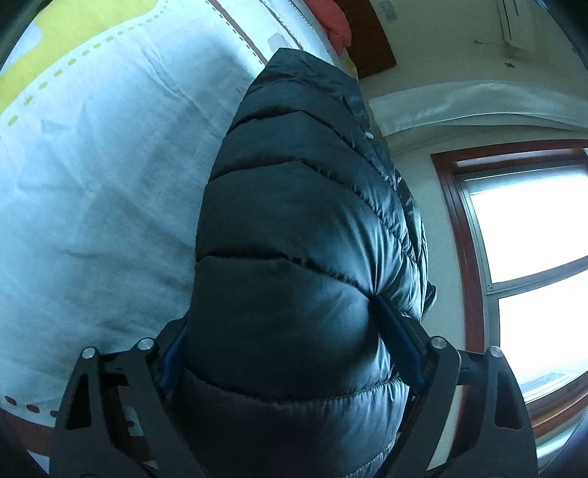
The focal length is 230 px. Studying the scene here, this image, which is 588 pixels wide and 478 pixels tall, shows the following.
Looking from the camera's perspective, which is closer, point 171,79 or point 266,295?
point 266,295

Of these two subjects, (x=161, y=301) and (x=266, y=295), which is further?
(x=161, y=301)

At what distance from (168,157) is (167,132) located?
0.02 meters

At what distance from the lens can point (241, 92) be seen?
0.572 feet

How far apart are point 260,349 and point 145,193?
0.09 m

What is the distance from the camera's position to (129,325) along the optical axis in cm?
8.0

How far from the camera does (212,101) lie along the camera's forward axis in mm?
144

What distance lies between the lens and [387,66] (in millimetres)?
1262

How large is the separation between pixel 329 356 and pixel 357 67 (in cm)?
185.9

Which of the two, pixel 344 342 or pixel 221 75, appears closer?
pixel 344 342

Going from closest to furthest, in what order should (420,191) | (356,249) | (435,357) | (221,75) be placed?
1. (435,357)
2. (356,249)
3. (221,75)
4. (420,191)

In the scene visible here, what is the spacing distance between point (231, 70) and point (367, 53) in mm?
1675

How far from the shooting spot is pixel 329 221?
90 millimetres

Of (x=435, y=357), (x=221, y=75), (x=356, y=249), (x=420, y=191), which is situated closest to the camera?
(x=435, y=357)

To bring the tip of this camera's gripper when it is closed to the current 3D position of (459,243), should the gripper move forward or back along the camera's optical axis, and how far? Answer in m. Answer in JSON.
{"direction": "forward", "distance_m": 0.545}

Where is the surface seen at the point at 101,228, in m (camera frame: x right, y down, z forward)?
(-0.086, -0.004, 0.075)

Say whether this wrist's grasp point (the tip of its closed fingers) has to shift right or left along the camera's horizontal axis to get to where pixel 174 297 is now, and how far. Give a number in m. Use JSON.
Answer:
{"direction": "left", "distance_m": 0.063}

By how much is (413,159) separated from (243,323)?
1.08 m

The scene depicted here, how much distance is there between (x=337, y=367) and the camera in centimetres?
7.3

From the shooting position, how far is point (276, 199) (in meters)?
0.09

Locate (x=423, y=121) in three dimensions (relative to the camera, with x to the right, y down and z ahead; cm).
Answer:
(51.1, -46.0, 69.8)

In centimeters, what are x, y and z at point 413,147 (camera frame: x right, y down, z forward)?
(55.1, -42.0, 87.3)

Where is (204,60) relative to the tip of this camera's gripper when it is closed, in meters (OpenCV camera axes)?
(-0.074, -0.183, 0.003)

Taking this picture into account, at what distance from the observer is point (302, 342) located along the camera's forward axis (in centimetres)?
7.0

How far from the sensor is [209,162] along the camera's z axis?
0.456 feet

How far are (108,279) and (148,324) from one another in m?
0.03

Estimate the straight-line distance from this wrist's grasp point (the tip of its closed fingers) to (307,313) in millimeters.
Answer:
57
